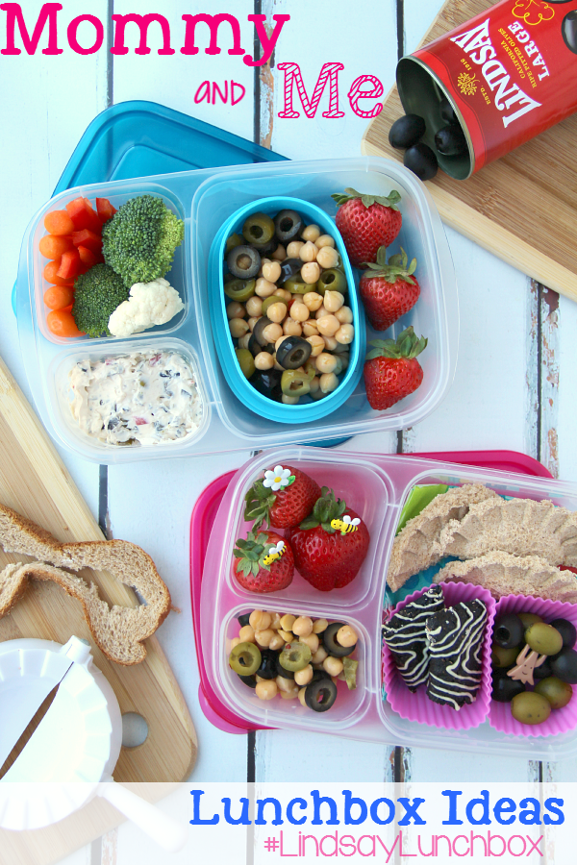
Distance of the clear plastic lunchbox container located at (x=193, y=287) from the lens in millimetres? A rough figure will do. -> 458 millimetres.
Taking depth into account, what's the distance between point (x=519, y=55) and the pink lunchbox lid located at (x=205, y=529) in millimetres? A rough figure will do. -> 306 millimetres.
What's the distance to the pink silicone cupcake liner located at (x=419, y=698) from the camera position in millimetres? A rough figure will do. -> 462 millimetres.
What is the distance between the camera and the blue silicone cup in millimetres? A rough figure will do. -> 456 millimetres.
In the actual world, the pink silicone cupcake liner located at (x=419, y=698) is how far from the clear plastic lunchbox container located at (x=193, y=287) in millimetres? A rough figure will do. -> 262 millimetres.
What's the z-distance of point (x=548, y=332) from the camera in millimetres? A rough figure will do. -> 492 millimetres.
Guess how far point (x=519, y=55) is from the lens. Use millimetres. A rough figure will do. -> 421 millimetres.
